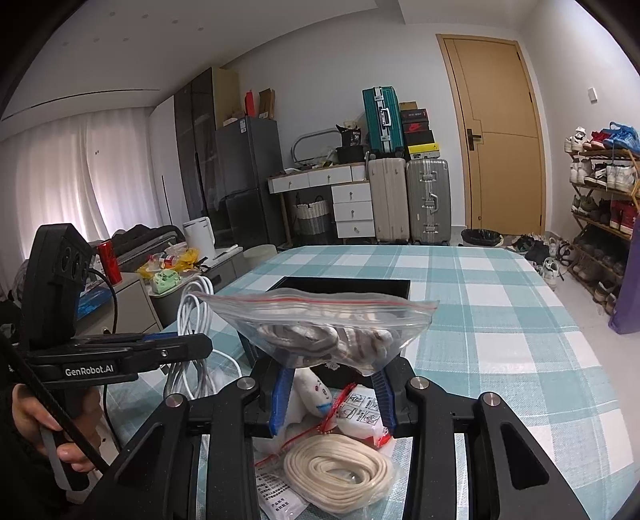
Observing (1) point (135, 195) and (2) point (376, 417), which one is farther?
(1) point (135, 195)

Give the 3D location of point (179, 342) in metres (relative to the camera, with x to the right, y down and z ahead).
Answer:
(-0.106, 0.045, 0.143)

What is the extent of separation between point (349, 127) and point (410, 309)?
7.206ft

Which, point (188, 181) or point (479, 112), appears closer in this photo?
point (479, 112)

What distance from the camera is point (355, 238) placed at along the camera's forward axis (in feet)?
7.081

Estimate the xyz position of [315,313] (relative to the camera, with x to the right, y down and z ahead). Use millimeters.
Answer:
(-6, 12, 83)

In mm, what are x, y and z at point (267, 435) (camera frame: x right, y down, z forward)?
(-20, 50, 64)

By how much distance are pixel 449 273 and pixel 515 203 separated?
2.192 meters

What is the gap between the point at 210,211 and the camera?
2667 mm

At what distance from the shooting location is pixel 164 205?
9.279 feet

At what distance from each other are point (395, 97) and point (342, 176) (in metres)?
0.842

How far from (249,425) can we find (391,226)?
203.0 cm

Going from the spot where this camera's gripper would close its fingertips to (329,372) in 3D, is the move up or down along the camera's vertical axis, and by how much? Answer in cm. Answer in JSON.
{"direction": "down", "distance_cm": 5.7}

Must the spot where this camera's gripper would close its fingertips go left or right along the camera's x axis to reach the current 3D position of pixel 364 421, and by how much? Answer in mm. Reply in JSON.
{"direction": "right", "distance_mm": 24}

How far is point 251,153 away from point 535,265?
8.188ft

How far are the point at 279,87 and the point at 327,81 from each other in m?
0.592

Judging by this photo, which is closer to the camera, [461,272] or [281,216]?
[461,272]

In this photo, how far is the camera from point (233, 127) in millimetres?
2004

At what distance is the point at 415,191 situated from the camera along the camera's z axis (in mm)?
1761

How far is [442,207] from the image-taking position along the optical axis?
1.724 metres

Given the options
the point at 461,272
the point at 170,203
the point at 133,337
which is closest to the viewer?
the point at 133,337

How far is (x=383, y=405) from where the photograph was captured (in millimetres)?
77

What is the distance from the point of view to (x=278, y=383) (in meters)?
0.081

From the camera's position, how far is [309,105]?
2113 mm

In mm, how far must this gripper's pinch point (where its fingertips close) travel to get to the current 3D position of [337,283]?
191

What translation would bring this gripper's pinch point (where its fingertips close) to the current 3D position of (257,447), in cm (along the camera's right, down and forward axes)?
(-6.0, 9.8, 2.5)

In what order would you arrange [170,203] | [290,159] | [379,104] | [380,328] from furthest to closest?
1. [170,203]
2. [290,159]
3. [379,104]
4. [380,328]
